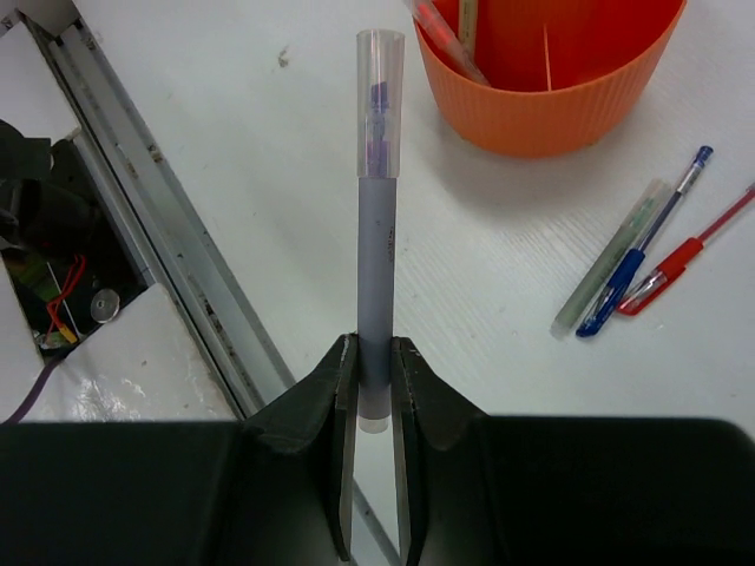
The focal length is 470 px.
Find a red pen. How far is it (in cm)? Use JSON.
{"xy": [684, 254], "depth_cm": 28.3}
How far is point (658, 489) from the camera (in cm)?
3.0
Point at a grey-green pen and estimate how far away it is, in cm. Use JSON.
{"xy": [593, 278], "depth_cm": 29.4}
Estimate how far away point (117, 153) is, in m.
0.444
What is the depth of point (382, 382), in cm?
14.0
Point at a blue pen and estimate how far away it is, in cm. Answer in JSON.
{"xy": [643, 242], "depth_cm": 29.4}
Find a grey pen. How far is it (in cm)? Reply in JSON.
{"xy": [378, 212], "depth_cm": 13.2}
